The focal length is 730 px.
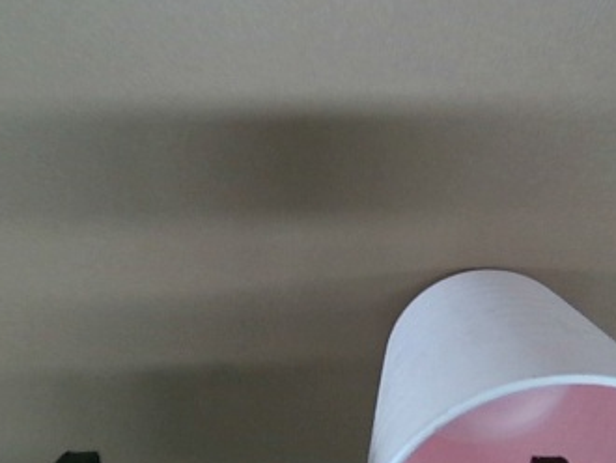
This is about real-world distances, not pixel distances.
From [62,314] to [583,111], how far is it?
0.523 feet

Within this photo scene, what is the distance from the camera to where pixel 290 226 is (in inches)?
8.12

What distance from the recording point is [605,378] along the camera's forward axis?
131 millimetres

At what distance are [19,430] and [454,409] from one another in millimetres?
153

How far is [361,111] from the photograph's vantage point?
195 mm

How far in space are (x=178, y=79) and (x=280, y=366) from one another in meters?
0.089

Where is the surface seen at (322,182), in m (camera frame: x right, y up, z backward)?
(0.004, 0.014, -0.202)

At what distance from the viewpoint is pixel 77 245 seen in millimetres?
210

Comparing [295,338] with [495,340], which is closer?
[495,340]

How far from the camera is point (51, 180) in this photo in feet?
0.671

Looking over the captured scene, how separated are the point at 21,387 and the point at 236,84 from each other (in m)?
0.113

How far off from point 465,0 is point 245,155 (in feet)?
0.237

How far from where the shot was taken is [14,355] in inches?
8.75

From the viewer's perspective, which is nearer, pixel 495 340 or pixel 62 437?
pixel 495 340

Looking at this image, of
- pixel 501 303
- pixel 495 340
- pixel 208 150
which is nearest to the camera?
pixel 495 340

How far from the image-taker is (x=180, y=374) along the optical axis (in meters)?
0.222

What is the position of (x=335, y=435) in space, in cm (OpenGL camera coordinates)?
(0.9, -6.3, -22.7)

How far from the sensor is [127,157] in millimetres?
202

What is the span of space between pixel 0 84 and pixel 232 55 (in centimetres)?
6.2

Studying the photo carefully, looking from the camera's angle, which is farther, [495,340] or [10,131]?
[10,131]

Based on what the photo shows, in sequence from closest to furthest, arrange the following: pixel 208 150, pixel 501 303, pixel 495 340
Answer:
pixel 495 340
pixel 501 303
pixel 208 150

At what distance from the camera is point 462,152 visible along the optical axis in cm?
19.7

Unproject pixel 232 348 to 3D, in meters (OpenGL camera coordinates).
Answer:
(-0.022, -0.034, -0.219)
